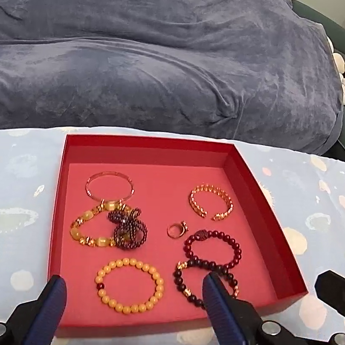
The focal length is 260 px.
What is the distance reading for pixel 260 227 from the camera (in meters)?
0.31

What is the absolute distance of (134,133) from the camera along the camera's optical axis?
1.444 feet

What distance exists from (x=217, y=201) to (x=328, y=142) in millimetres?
1033

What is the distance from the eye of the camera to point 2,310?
180mm

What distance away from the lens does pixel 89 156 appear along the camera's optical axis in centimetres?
34.9

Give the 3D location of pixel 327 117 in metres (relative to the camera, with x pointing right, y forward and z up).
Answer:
(0.728, 1.056, 0.273)

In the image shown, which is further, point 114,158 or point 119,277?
point 114,158

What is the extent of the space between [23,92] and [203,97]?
1.919ft

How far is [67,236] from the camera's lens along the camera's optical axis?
0.854ft

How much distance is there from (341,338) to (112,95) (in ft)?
2.68

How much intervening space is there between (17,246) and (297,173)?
48.1 centimetres

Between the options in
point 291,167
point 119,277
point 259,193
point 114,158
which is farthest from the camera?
point 291,167

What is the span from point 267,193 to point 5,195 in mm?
380

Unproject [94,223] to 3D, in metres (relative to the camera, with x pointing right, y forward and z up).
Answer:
(-0.087, 0.283, -0.057)

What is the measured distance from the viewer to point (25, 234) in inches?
9.80

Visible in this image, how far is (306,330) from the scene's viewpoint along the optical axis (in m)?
0.24

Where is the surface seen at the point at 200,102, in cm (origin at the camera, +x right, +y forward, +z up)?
(10.0, 87.6, 24.1)

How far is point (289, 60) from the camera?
1.11 metres

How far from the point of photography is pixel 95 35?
1002mm

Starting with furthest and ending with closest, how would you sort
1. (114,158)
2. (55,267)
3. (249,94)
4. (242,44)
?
(242,44)
(249,94)
(114,158)
(55,267)

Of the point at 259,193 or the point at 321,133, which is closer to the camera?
the point at 259,193

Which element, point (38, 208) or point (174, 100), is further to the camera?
point (174, 100)

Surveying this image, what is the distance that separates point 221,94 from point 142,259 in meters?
0.76
